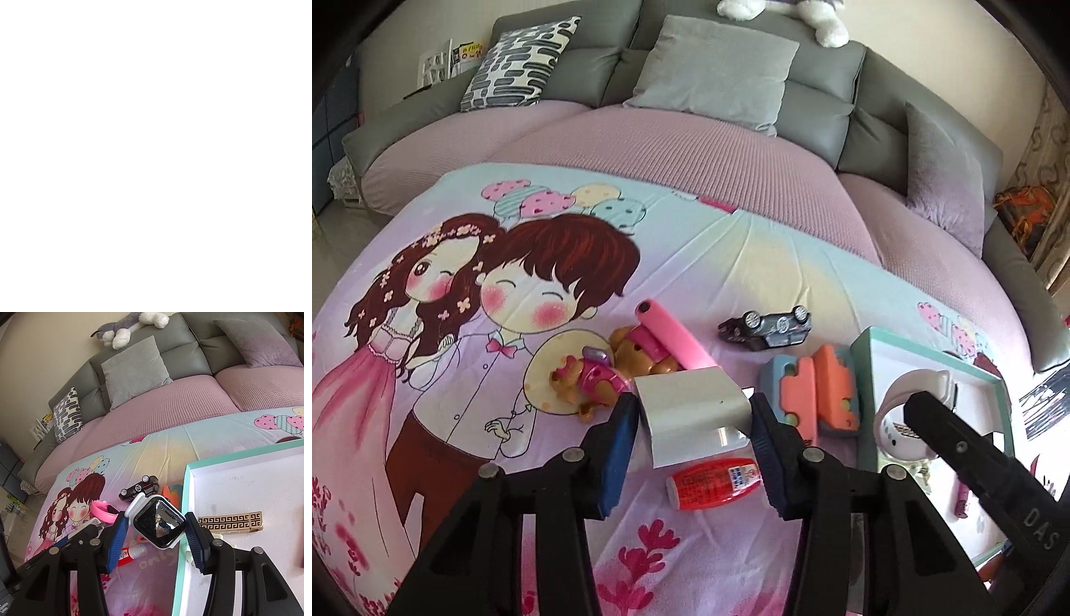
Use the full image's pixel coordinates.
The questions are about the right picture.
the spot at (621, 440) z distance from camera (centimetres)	9.4
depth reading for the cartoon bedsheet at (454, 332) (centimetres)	17.6
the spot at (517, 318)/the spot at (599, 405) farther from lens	spot at (517, 318)
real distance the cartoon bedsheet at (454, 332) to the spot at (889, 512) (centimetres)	27.4
